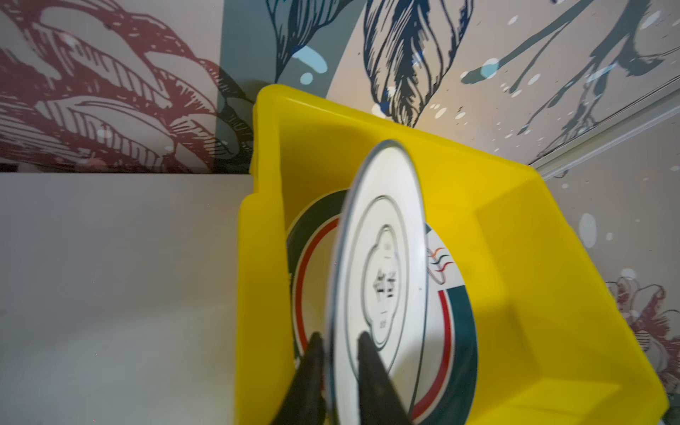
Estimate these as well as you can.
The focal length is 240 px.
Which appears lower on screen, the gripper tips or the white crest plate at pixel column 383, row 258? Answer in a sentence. The gripper tips are lower in the photo.
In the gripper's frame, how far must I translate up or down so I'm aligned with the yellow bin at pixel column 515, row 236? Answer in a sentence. In the gripper's own frame, the vertical correction needed to align with the yellow bin at pixel column 515, row 236 is 9.0 cm down.
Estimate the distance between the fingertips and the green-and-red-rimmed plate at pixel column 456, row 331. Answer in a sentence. The distance from the fingertips to the green-and-red-rimmed plate at pixel column 456, row 331 is 17.4 cm.
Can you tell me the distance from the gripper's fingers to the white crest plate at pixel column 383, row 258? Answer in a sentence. Measured at the fingertips, my distance to the white crest plate at pixel column 383, row 258 is 6.5 cm.
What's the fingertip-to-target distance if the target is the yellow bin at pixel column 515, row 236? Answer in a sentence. From the end effector fingertips to the yellow bin at pixel column 515, row 236 it is 33.3 cm.
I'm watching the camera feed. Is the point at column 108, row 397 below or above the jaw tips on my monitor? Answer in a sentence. In the 2D image, the point at column 108, row 397 is below the jaw tips.
